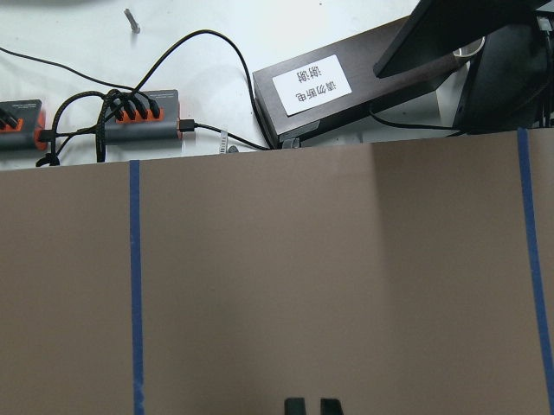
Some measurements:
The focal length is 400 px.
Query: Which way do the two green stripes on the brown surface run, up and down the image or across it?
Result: Up and down, but they're blue
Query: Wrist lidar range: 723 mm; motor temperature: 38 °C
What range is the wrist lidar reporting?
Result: 723 mm
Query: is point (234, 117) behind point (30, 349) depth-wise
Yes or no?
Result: yes
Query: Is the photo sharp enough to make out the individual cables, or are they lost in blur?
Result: Sharp enough to make out
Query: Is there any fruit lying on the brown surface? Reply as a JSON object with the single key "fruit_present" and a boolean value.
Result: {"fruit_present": false}
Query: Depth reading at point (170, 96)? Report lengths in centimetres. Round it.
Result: Its depth is about 50 centimeters.
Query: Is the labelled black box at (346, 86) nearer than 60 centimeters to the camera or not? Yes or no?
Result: yes
